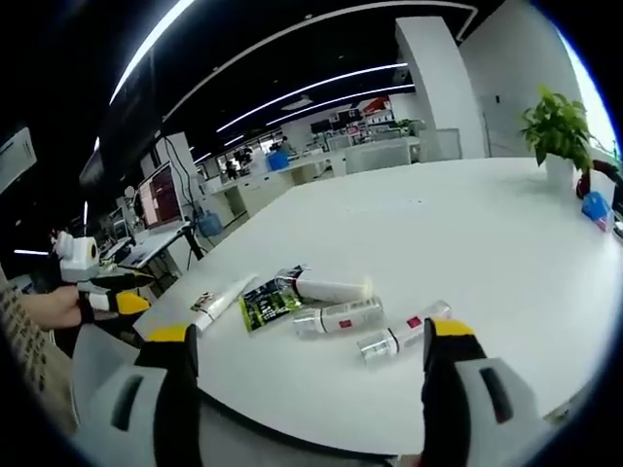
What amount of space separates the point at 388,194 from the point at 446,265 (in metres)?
0.43

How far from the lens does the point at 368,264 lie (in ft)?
1.22

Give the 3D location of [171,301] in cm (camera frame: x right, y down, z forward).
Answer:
(-38.3, 19.0, 45.2)

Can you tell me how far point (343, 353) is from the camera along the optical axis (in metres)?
0.22

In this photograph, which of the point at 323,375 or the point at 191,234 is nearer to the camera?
the point at 323,375

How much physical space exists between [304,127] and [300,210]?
17.749 ft

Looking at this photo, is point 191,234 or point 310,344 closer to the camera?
point 310,344

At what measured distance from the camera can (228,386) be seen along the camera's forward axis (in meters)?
0.20

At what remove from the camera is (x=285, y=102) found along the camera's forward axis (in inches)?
189.74

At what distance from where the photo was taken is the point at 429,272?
291 millimetres

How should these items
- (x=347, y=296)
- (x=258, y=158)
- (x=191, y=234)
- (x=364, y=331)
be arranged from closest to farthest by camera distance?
(x=364, y=331)
(x=347, y=296)
(x=191, y=234)
(x=258, y=158)

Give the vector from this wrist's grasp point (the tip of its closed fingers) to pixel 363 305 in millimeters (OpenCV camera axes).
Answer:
(58, 40, 119)

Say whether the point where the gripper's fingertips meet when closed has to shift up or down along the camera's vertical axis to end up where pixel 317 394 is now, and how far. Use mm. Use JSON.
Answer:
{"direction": "down", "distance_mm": 127}

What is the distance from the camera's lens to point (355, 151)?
1283 mm

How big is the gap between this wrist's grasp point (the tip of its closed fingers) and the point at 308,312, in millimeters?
157

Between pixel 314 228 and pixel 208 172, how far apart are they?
5.76m

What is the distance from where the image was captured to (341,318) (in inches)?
9.61

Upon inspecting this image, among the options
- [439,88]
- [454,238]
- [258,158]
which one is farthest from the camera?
[258,158]

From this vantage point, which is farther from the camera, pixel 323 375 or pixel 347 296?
pixel 347 296

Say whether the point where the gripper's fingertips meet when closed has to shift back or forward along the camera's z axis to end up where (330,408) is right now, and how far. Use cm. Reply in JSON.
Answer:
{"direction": "forward", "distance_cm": 3.0}

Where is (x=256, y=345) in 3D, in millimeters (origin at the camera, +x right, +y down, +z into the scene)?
(-81, 171, 268)

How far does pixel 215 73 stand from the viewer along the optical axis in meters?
2.19

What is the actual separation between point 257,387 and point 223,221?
3850 mm

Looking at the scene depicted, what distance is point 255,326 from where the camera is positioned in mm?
304

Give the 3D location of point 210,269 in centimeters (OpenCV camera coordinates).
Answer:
(-30.1, 11.0, 56.5)

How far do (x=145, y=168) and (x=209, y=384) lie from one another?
533.5 centimetres

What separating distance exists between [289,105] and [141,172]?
4366 mm
